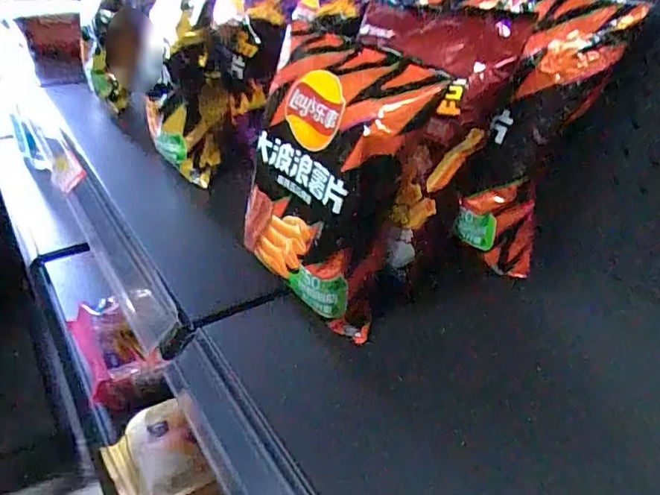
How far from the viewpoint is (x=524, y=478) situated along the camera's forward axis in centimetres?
43.2

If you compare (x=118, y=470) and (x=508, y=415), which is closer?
(x=508, y=415)

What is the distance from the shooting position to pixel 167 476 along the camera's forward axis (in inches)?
23.29

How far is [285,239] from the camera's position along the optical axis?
1.386 ft

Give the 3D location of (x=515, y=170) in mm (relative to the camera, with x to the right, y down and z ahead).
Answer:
(156, -65, 444)

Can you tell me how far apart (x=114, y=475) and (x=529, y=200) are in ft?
1.814

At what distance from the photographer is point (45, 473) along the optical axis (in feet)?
2.471

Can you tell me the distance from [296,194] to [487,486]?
0.283m

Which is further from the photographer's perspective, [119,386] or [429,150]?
[119,386]

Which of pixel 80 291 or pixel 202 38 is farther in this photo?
pixel 80 291

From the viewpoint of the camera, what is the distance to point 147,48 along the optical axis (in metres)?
0.625

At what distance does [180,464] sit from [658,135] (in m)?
0.568

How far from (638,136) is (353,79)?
0.232 m

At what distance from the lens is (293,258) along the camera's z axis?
0.418m

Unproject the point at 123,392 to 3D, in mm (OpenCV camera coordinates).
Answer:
(-285, 200, 730)

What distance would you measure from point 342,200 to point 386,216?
4.5 cm

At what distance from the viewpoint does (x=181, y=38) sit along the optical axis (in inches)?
21.37

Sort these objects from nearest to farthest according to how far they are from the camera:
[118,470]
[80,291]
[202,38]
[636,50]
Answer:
[636,50]
[202,38]
[118,470]
[80,291]

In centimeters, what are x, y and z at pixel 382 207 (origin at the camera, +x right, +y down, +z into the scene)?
(3.8, -2.9, 38.6)

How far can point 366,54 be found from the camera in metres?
0.356

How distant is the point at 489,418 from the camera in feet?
1.487

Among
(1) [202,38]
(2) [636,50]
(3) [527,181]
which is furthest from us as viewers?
(1) [202,38]

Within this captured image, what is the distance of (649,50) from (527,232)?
6.56 inches
